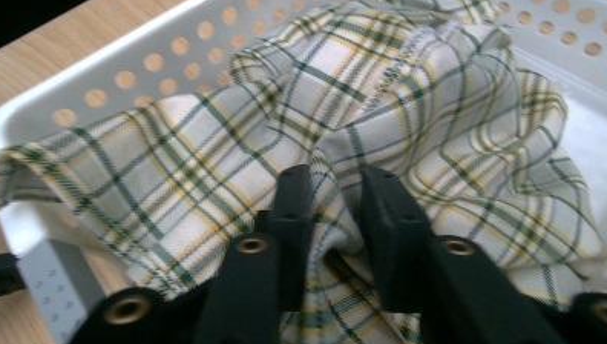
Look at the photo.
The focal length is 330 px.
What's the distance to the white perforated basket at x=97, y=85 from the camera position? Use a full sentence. The range from the camera to the white perforated basket at x=97, y=85 is 0.144 m.
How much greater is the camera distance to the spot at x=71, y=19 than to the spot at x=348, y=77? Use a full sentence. The depth of the spot at x=71, y=19 exceeds that of the spot at x=348, y=77 by 0.173 m.
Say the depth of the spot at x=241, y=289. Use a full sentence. The camera's distance to the spot at x=241, y=289 comes out to 0.056 m.
